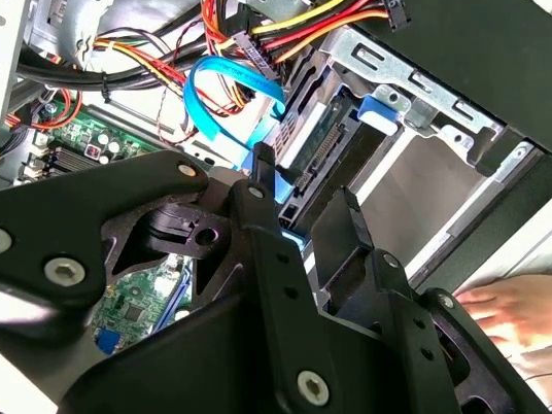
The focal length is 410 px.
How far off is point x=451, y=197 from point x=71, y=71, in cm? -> 22.8
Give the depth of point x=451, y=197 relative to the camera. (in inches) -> 8.0
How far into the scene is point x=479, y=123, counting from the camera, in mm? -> 163
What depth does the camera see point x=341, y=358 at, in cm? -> 8.3
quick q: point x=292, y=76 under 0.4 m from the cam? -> yes
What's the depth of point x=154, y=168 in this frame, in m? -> 0.103
